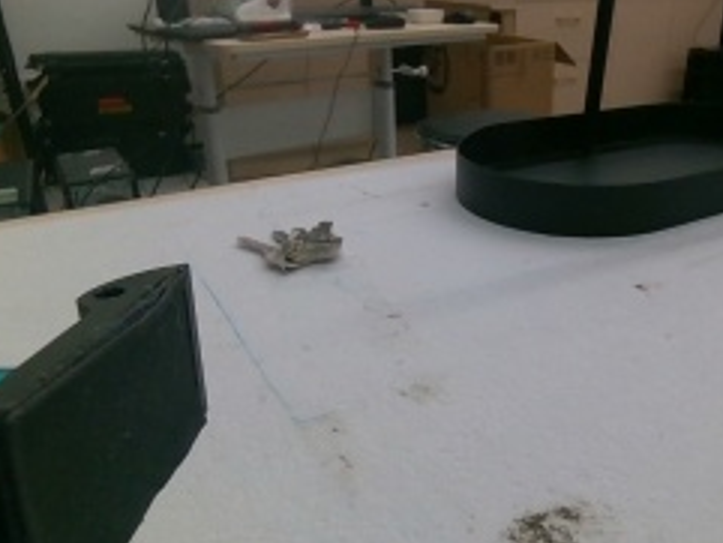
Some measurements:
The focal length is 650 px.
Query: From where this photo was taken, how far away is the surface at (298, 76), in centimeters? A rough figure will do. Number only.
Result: 218
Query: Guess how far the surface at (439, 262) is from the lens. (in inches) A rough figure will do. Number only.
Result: 13
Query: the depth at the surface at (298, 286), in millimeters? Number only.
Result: 313
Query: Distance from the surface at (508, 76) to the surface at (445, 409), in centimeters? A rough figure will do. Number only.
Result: 234
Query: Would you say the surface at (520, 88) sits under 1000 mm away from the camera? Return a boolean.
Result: false
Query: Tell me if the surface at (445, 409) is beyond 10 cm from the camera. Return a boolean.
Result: true
